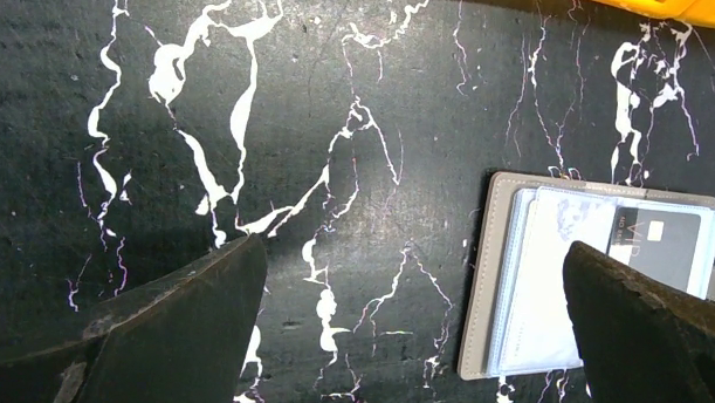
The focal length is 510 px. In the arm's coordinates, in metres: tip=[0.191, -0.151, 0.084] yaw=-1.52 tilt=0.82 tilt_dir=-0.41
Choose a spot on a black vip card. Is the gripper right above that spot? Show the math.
Black vip card: pixel (655, 234)
Going straight down, the gripper lands at: (339, 207)
Offset right in the picture ≈ 0.174 m
Offset up in the picture ≈ -0.028 m
Picture right, in the arm's axes = (cos(yaw), sin(yaw)) = (cos(-1.52), sin(-1.52)) = (0.051, -0.999)
Picture up, in the arm's axes = (-sin(yaw), cos(yaw)) = (0.999, 0.051)
Move = offset right × picture right + offset up × picture up = 0.174 × (0.051, -0.999) + (-0.028) × (0.999, 0.051) = (-0.019, -0.175) m
Goal = tip + move = (0.191, -0.151) + (-0.019, -0.175) = (0.172, -0.326) m
Distance to move = √((-0.019)² + (-0.175)²) = 0.176 m
Lined up (within 0.02 m)? 0.176 ≥ 0.02, so no
